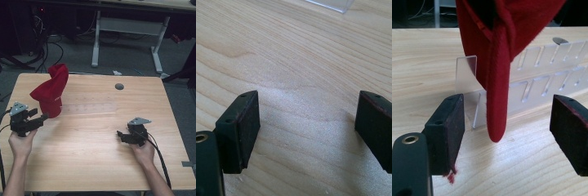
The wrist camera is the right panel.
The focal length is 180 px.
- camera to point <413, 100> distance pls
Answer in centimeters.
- 26.1 cm.
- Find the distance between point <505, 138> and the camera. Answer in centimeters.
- 24.6 cm.
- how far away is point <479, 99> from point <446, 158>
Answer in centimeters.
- 13.4 cm.
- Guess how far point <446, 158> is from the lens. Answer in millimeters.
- 75 mm.
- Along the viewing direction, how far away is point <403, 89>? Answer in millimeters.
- 273 mm.
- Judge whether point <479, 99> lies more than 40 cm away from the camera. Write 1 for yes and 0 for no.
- 0
